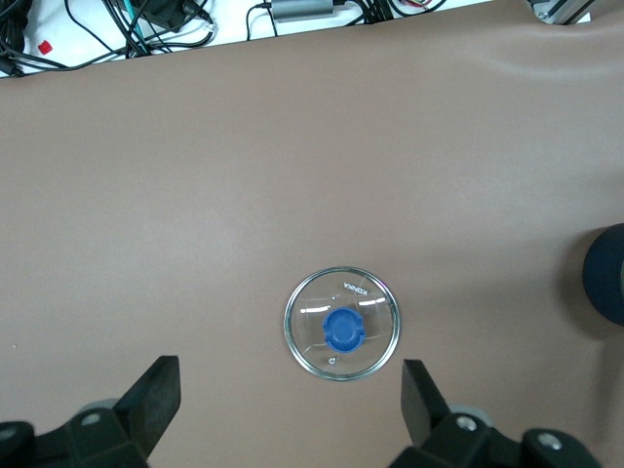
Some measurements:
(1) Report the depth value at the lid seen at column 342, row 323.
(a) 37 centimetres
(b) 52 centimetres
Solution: (b)
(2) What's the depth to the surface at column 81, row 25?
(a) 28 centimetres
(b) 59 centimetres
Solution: (b)
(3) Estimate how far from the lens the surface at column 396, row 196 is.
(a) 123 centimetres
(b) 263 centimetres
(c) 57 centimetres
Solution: (c)
